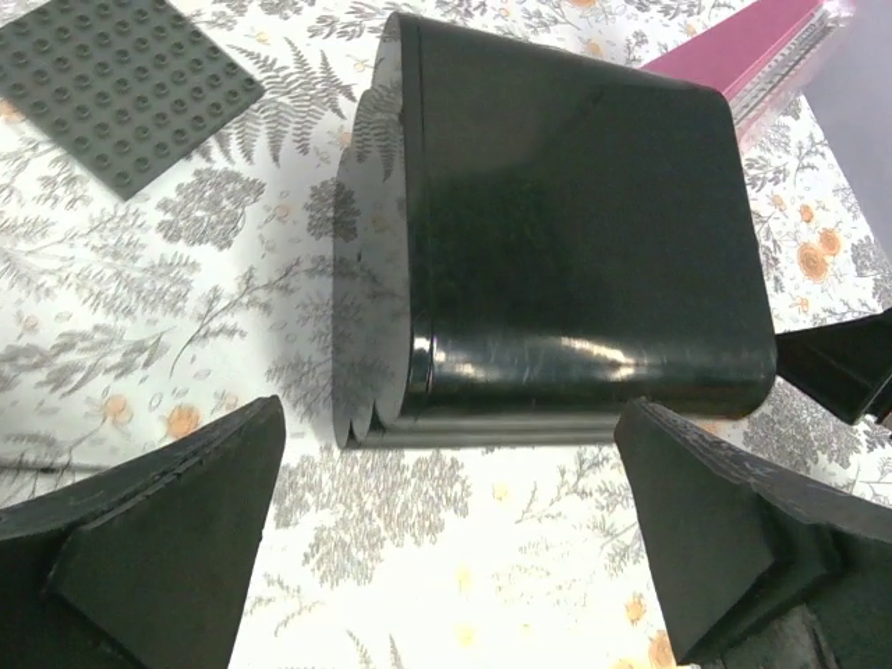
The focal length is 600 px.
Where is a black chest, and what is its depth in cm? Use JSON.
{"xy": [573, 237], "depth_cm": 26.7}
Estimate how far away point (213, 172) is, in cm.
40.8
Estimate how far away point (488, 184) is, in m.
0.26
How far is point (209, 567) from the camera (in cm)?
10.6
